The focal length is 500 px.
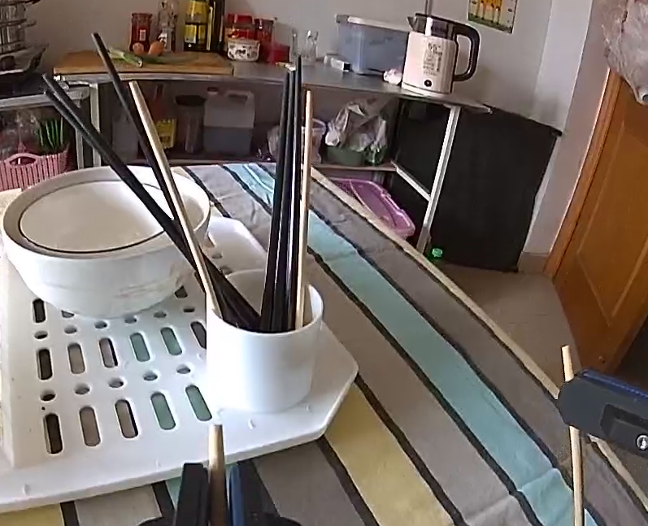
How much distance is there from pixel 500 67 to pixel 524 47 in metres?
0.158

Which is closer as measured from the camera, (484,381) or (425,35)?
(484,381)

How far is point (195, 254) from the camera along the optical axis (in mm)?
256

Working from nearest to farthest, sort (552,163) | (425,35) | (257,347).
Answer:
(257,347)
(425,35)
(552,163)

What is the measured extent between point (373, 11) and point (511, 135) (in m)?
0.680

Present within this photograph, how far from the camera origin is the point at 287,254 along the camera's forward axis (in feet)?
1.001

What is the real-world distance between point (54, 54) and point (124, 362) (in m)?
1.442

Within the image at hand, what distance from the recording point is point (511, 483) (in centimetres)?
28.9

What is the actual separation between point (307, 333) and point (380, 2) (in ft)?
5.418

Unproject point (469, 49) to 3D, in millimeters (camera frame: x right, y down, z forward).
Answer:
(450, -631, 1343)

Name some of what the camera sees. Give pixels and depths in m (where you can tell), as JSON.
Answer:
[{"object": "bowl", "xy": [100, 252]}, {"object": "white drying rack", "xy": [60, 423], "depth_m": 0.249}, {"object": "white utensil cup", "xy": [264, 358], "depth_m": 0.264}]

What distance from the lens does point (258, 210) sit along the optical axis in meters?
0.548

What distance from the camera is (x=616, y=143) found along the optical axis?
67.40 inches

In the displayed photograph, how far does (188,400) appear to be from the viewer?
28.6cm

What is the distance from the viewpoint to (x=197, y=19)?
139.9 cm

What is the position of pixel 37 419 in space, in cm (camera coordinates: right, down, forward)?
(-16.5, 8.8, 24.6)

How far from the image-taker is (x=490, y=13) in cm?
173.7

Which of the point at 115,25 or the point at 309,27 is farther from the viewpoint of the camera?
the point at 309,27
